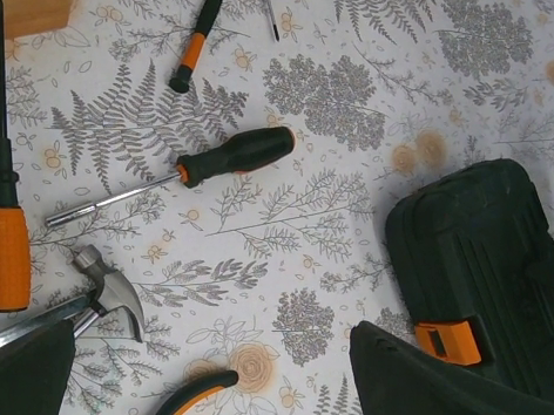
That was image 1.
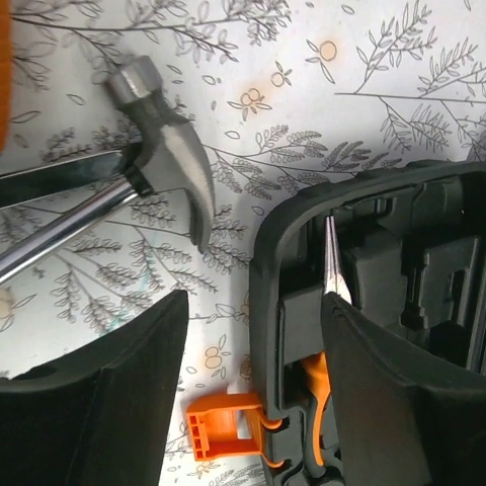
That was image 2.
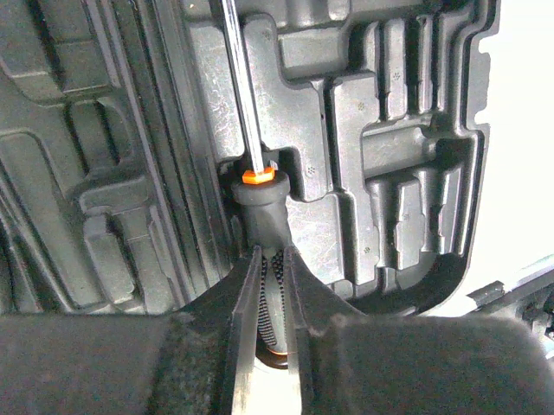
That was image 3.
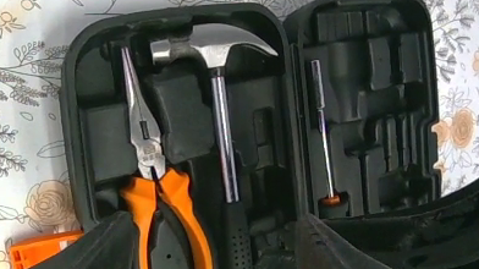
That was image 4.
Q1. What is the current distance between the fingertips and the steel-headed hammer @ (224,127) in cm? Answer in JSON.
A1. {"value_cm": 13.9}

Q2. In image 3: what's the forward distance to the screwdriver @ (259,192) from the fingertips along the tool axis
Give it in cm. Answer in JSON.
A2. {"value_cm": 1.0}

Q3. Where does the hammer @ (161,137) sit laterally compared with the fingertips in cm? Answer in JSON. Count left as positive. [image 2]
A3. {"left_cm": 3.2}

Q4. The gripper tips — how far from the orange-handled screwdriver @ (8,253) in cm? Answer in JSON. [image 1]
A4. {"value_cm": 17.6}

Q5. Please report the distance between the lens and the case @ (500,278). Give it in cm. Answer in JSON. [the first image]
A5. {"value_cm": 37.9}

